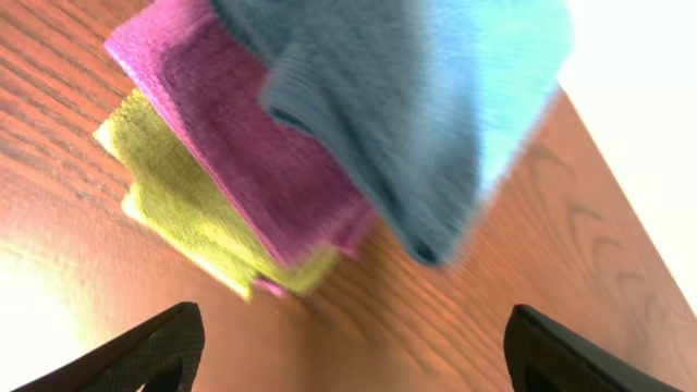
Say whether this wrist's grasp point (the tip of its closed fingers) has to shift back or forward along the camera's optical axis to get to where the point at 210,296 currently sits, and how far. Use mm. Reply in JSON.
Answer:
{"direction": "forward", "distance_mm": 120}

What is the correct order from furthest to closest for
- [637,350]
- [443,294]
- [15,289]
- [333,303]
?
1. [637,350]
2. [443,294]
3. [333,303]
4. [15,289]

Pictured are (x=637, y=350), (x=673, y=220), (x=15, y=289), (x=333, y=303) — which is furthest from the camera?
(x=637, y=350)

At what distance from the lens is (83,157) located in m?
0.176

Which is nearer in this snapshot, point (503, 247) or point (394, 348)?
point (394, 348)

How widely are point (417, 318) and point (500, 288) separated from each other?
0.386 ft

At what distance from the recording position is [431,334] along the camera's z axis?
1.059 ft

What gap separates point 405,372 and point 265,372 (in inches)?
5.21

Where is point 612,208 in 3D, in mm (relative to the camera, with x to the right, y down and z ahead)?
(377, 17, 505)

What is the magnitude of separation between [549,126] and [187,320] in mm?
424

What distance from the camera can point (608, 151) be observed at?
48.4cm

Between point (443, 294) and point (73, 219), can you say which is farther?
point (443, 294)

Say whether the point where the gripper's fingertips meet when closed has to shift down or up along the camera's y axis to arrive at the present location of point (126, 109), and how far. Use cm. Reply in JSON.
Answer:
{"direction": "up", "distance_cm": 7.8}

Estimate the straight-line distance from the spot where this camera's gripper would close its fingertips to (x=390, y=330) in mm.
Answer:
217

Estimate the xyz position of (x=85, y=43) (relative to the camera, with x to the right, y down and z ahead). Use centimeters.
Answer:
(-13.1, -7.6, 17.3)

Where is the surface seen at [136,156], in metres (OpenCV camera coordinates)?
(-0.110, -0.021, 0.180)

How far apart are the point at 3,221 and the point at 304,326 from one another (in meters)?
0.175

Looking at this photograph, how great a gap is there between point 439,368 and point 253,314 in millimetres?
198

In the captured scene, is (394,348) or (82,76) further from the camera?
(394,348)

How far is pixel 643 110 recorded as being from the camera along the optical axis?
0.412 metres

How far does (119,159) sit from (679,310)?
0.974 metres

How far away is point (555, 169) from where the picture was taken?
41.4 centimetres

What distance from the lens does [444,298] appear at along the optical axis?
328 millimetres

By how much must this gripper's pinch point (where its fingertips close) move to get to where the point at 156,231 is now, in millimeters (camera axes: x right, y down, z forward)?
(-107, -15, 100)

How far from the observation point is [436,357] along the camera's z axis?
0.328 meters

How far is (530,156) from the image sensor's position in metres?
0.384

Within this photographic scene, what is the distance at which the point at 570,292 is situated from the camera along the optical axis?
45.6cm
